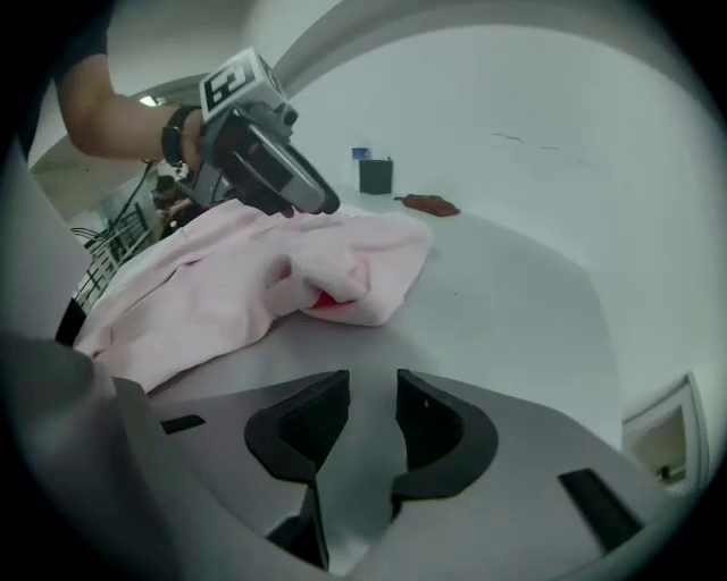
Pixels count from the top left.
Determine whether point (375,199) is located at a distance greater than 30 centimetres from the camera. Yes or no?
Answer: yes
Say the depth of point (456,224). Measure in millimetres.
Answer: around 359 millimetres
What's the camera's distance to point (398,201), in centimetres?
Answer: around 49.5 centimetres
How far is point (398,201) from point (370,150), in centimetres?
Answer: around 29.1 centimetres
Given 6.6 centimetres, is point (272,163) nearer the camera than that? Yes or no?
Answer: no
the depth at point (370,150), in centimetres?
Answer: around 56.4 centimetres
